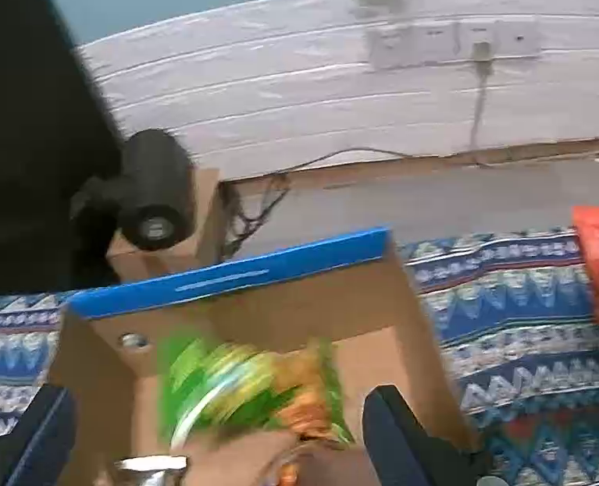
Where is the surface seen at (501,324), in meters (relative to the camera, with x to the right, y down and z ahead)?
(0.153, 0.058, 0.334)

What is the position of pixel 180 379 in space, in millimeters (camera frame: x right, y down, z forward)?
(-72, 84, 281)

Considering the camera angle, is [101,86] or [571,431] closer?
[571,431]

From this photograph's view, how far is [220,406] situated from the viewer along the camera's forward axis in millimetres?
275

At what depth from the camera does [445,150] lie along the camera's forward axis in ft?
3.19

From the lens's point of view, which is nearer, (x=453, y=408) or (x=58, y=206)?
(x=453, y=408)

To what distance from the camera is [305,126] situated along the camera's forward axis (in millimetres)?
922

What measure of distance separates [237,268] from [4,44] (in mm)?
528

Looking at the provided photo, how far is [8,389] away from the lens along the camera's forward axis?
0.36m

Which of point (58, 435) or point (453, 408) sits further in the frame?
point (453, 408)

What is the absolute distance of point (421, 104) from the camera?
2.909 feet

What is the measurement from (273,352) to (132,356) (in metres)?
0.11

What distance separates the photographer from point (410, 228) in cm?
91.0

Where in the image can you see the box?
[408,299]

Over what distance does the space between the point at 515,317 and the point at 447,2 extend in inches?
24.29

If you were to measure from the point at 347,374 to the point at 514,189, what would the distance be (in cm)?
74.3

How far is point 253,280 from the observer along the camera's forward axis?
30.5 cm

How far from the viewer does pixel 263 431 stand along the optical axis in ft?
1.08
